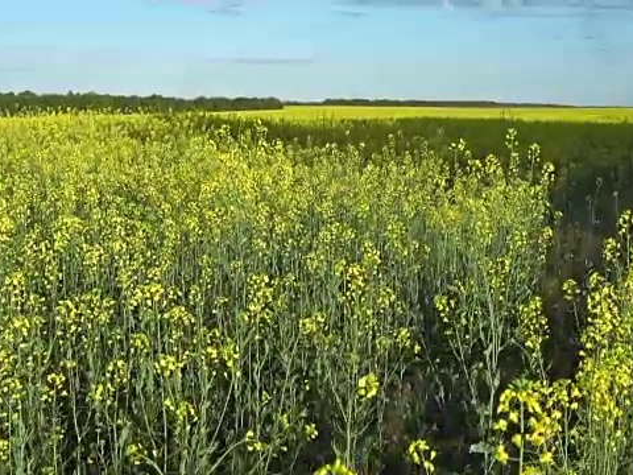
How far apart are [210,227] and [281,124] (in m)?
14.5

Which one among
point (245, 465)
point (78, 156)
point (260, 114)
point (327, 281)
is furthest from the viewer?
point (260, 114)

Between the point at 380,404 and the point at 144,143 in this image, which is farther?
the point at 144,143

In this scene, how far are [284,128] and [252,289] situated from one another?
18020mm

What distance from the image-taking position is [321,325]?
6.46 metres

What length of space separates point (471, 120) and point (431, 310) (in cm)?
1596

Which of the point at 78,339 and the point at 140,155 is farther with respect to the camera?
the point at 140,155

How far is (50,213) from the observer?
40.8ft

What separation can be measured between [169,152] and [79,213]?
3.66m

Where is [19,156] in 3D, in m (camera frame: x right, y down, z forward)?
(-5.14, -1.40, 17.40)

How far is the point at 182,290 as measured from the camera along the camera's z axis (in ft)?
29.2

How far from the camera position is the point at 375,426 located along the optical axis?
22.0 feet

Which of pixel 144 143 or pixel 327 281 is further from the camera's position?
pixel 144 143

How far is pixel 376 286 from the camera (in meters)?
8.18

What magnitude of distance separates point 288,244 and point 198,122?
17.1m

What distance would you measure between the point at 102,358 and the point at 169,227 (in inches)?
85.6

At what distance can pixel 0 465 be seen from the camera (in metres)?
5.01

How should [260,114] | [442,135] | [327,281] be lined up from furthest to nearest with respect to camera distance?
[260,114]
[442,135]
[327,281]

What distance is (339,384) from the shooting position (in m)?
6.48

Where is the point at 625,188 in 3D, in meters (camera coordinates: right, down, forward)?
(5.29, -0.85, 17.51)

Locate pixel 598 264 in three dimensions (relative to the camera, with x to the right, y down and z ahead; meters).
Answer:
(3.24, 0.31, 11.76)

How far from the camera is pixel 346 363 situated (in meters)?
6.84

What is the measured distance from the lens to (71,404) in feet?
20.9
